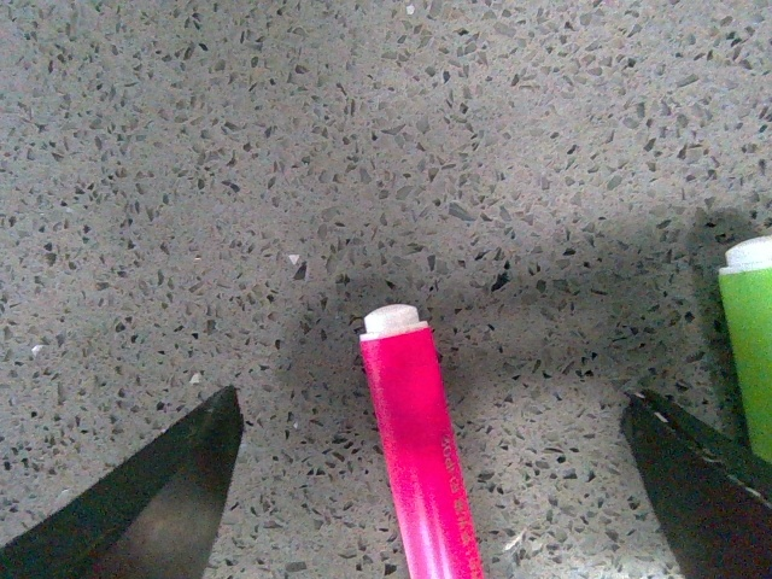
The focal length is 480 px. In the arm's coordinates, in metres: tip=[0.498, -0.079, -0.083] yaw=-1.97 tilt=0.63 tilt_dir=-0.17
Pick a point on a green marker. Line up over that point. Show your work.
Green marker: at (754, 350)
Spot straight below the gripper: (424, 401)
Offset right in the image ~ 0.064 m
Offset up in the image ~ 0.013 m
Image right, in the arm's axes = (cos(yaw), sin(yaw)) = (cos(-1.97), sin(-1.97)) = (-0.389, -0.921)
Image up, in the arm's axes = (-sin(yaw), cos(yaw)) = (0.921, -0.389)
Move = offset right * image right + offset up * image up = 0.064 * (-0.389, -0.921) + 0.013 * (0.921, -0.389) = (-0.013, -0.064) m
Goal = tip + move = (0.498, -0.079) + (-0.013, -0.064) = (0.485, -0.143) m
Distance to move = sqrt((-0.013)**2 + (-0.064)**2) = 0.065 m
Lined up before the move (within 0.02 m)? 0.065 >= 0.02, so no
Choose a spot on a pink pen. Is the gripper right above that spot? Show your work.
Pink pen: at (419, 446)
Spot straight below the gripper: (424, 401)
Offset right in the image ~ -0.001 m
Offset up in the image ~ -0.009 m
Image right, in the arm's axes = (cos(yaw), sin(yaw)) = (cos(-1.97), sin(-1.97)) = (-0.389, -0.921)
Image up, in the arm's axes = (-sin(yaw), cos(yaw)) = (0.921, -0.389)
Move = offset right * image right + offset up * image up = -0.001 * (-0.389, -0.921) + (-0.009) * (0.921, -0.389) = (-0.008, 0.004) m
Goal = tip + move = (0.498, -0.079) + (-0.008, 0.004) = (0.490, -0.075) m
Distance to move = sqrt((-0.008)**2 + 0.004**2) = 0.009 m
Lined up (within 0.02 m)? 0.009 < 0.02, so yes
